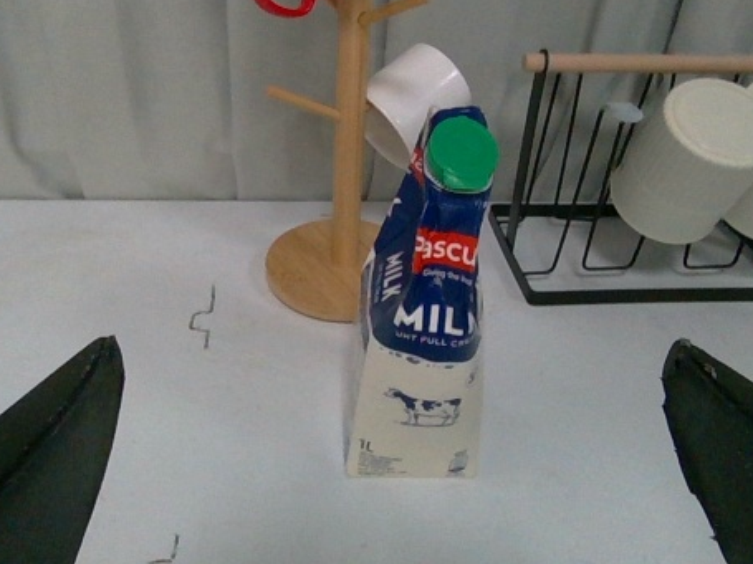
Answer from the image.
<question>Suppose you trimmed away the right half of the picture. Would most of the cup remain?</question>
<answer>no</answer>
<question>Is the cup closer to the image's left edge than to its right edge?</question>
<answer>no</answer>
